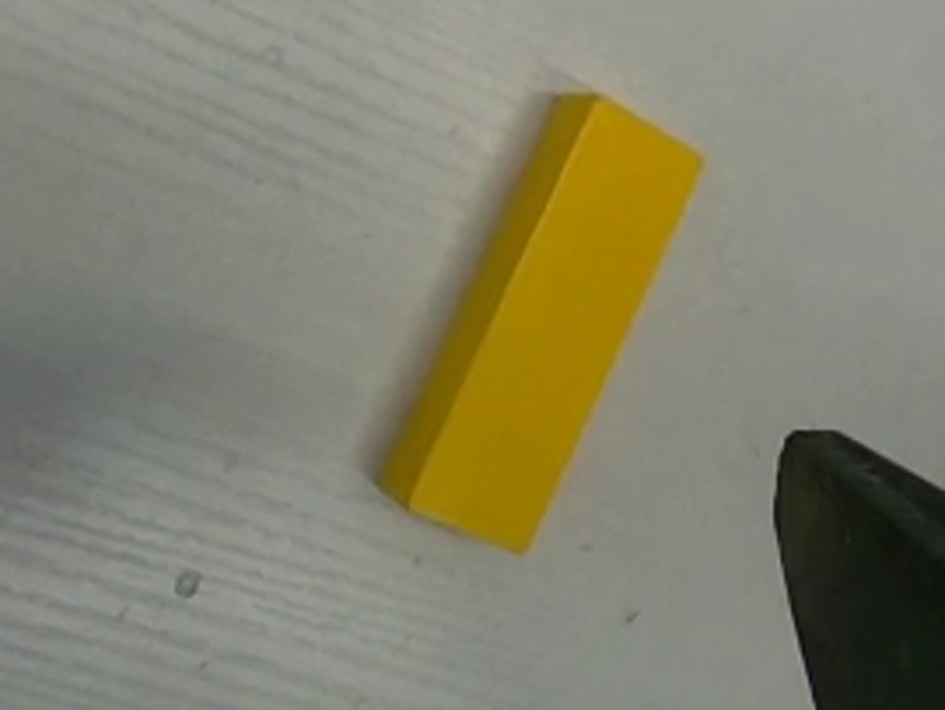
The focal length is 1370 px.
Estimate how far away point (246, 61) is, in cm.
21.1
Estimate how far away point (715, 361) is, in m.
0.26
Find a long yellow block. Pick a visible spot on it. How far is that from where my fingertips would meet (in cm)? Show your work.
Where the fingertips would meet: at (352, 527), depth ≈ 14.8 cm
Long yellow block: at (596, 204), depth ≈ 22.6 cm
Forward = object depth − fingertip depth = 22.6 − 14.8 = 7.8 cm
Right of the fingertips ≈ 3.6 cm
Down from the fingertips ≈ -4.0 cm
Straight-line distance = √(forward² + right² + down²) = √(7.8² + 3.6² + (-4.0)²) = 9.5 cm
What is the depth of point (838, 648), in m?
0.13
